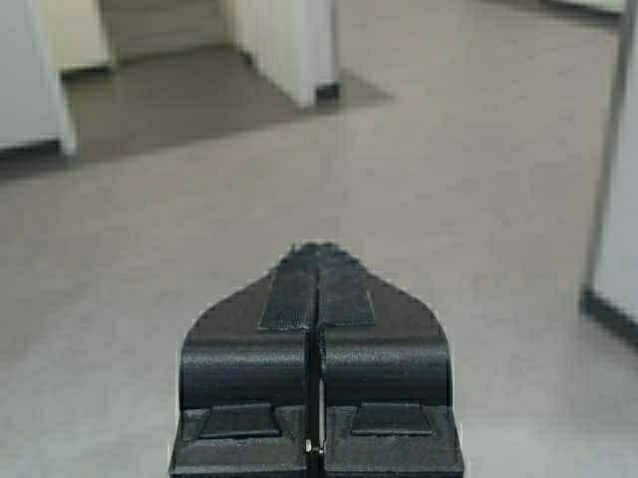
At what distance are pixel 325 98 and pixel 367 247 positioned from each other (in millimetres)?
1657

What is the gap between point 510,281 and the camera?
1.993m

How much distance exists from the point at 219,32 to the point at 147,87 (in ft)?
3.594

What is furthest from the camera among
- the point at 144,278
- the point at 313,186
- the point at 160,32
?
the point at 160,32

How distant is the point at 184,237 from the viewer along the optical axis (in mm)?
2372

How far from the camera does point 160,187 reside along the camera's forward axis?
276.9 cm

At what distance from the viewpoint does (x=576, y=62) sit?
4.034 metres

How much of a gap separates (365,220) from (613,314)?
0.962 meters

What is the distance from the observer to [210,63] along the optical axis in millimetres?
4510

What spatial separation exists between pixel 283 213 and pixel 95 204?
0.813 meters

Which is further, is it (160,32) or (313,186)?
(160,32)

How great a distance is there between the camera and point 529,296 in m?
1.919

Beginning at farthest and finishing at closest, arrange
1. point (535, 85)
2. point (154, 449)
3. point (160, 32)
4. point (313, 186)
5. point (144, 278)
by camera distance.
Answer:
point (160, 32), point (535, 85), point (313, 186), point (144, 278), point (154, 449)

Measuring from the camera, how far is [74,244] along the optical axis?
2380 millimetres

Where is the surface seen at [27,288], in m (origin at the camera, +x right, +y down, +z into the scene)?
(-1.046, 0.213, 2.142)

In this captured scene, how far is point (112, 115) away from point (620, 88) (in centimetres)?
293.4

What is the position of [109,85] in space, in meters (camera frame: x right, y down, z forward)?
(-1.521, -0.908, 4.203)

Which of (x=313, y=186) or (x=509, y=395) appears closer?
(x=509, y=395)

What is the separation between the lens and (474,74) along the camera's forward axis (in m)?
3.925

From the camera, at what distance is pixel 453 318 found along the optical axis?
1.850 meters

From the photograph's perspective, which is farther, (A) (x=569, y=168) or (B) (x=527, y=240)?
(A) (x=569, y=168)

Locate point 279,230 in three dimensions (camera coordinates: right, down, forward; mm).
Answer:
(-232, 23, 2366)

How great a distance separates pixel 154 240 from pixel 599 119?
83.67 inches
